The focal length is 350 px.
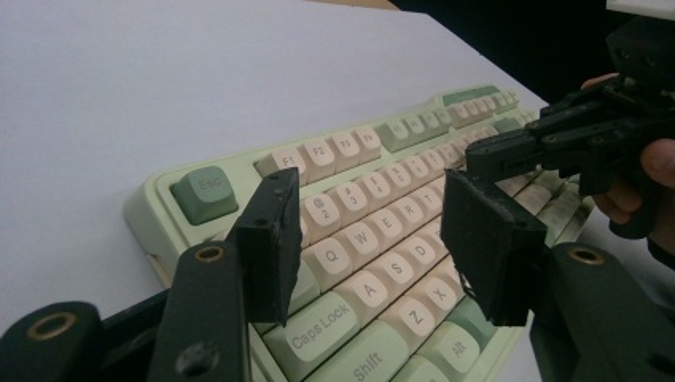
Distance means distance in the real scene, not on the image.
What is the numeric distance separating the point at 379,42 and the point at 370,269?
348 millimetres

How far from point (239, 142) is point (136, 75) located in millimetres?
78

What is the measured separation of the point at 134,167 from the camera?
166 mm

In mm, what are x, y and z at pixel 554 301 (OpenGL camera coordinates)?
(44, -22, -69)

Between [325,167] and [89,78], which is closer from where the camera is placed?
[325,167]

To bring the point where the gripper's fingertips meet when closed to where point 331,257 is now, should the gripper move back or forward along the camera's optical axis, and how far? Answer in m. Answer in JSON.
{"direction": "forward", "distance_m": 0.024}

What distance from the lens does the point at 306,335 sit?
0.11m

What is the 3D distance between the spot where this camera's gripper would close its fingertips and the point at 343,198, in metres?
0.04

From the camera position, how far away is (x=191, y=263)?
0.07 meters

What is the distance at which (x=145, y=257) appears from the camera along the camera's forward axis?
0.459ft

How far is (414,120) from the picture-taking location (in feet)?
0.73

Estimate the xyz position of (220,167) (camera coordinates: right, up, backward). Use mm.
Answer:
(-50, 10, -147)

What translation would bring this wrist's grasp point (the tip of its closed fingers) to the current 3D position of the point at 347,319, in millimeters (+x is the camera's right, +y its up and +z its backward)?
(-6, -43, -10)

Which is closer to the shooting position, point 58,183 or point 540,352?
point 540,352

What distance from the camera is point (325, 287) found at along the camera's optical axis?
12.9 cm

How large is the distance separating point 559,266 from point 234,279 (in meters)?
0.06

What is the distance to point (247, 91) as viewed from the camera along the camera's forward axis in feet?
0.80

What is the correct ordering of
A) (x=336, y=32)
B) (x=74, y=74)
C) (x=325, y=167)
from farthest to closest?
1. (x=336, y=32)
2. (x=74, y=74)
3. (x=325, y=167)

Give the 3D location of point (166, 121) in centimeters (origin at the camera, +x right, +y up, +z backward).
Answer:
(-9.7, 3.9, -19.5)

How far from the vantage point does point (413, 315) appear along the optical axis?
0.13 m

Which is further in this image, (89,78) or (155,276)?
(89,78)

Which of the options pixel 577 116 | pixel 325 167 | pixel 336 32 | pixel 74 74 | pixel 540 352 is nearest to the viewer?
pixel 540 352

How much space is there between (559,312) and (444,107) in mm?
233

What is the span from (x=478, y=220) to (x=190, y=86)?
0.669 feet

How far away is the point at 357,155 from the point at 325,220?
50 mm

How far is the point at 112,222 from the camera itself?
0.14m

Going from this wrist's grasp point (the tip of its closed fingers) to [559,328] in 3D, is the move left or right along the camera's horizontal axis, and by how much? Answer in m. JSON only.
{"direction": "right", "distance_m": 0.034}
